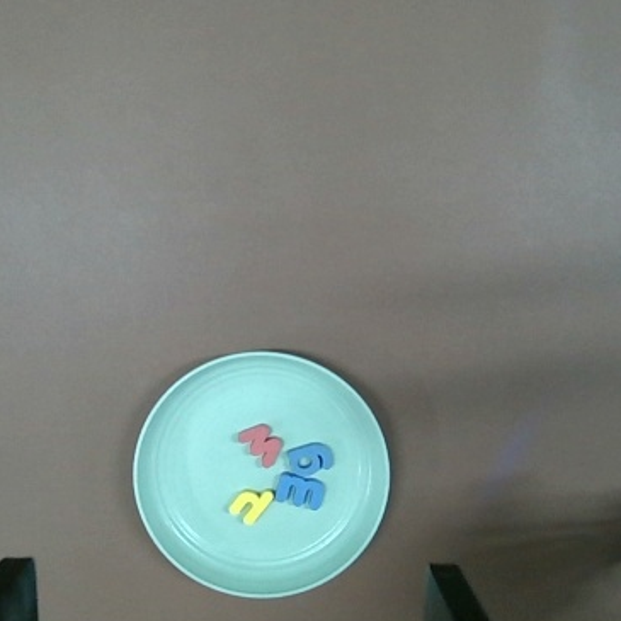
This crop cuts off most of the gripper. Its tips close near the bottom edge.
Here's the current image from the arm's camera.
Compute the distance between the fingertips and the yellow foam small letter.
Approx. 15 inches
